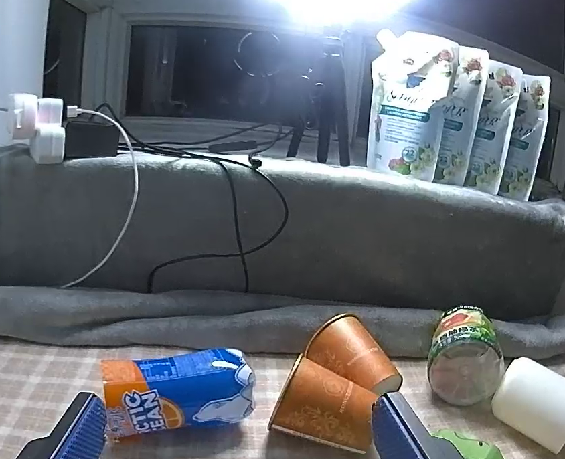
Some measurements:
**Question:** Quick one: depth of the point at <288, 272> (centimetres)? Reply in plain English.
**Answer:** The z-distance from the camera to the point at <288, 272> is 46.8 centimetres.

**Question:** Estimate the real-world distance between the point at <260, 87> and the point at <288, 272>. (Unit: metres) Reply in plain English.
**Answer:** The actual distance between the point at <260, 87> and the point at <288, 272> is close to 0.853 metres.

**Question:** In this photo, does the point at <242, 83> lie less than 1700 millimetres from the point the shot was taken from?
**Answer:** Yes.

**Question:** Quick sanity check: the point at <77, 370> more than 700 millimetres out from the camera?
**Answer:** No.

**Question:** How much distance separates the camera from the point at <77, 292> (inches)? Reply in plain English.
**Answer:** The point at <77, 292> has a depth from the camera of 16.2 inches.

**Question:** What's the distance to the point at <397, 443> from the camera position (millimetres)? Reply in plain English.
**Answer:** The camera is separated from the point at <397, 443> by 91 millimetres.

